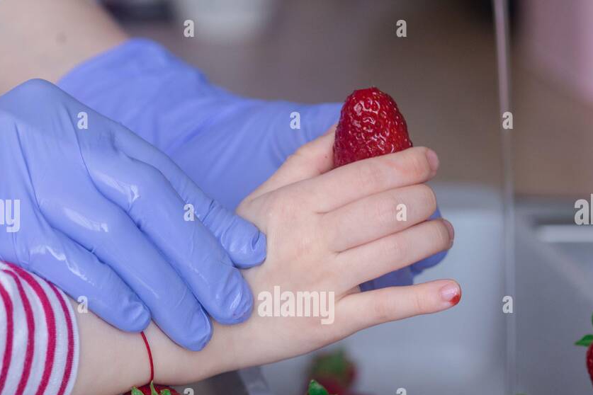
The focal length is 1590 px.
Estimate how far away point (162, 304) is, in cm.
59.4
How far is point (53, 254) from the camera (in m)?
0.578
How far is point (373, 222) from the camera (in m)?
0.617
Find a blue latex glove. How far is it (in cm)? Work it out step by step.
Location: (206, 122)
Edge pixels: (87, 61), (443, 253)
Span in pixels = sqrt((443 - 87)^2 + (253 - 61)^2) = 404 px
True span ≈ 19.1 cm
Distance = focal length * true span / span in pixels = 1590 * 19.1 / 404 = 75.2 cm
